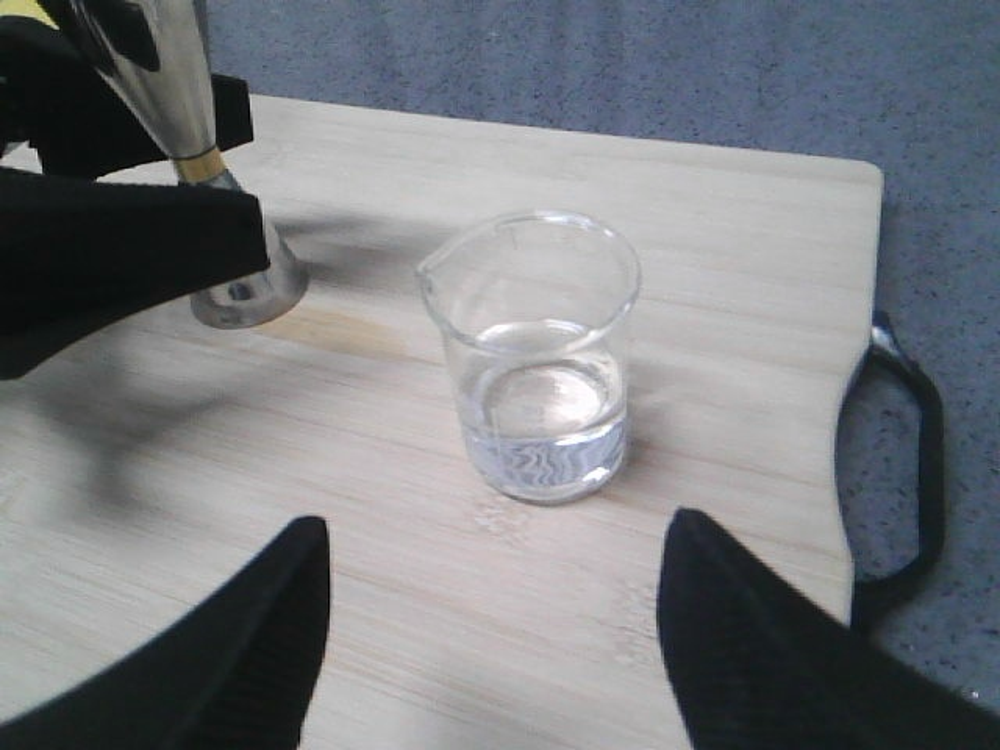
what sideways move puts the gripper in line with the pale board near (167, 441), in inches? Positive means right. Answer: -3.8
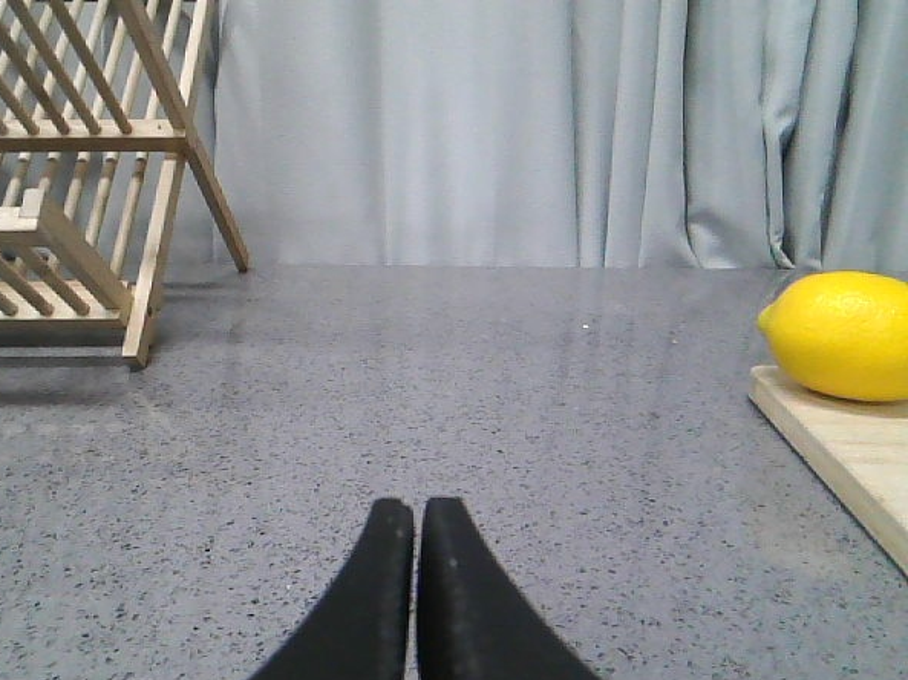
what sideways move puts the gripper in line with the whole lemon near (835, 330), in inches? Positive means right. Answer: 7.9
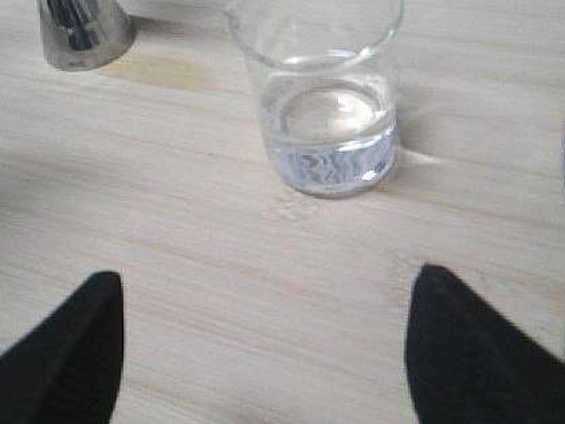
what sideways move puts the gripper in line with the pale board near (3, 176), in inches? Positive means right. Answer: -3.8
